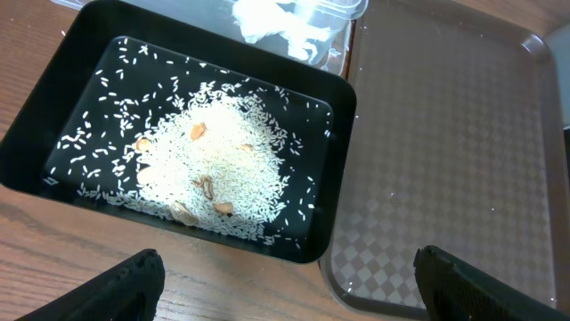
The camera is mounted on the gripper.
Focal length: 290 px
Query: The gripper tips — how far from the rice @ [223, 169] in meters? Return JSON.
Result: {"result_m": 0.201}
